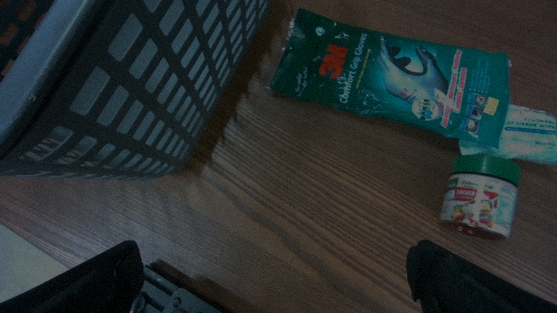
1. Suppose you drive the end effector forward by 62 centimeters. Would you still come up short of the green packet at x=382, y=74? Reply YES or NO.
NO
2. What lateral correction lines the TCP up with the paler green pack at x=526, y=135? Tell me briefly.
Maybe 30.1 centimeters to the right.
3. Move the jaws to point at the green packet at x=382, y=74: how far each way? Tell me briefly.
14.0 centimeters to the right and 0.5 centimeters up, then it's aligned.
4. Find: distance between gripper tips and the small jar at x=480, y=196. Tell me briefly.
approx 30.2 centimeters
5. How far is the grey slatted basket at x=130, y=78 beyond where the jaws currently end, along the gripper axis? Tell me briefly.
I'd say 11.4 centimeters.
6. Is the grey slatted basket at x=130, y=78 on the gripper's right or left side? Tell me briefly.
Should be left.
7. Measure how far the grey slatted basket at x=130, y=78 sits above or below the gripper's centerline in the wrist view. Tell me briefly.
3.8 centimeters up relative to the gripper axis.
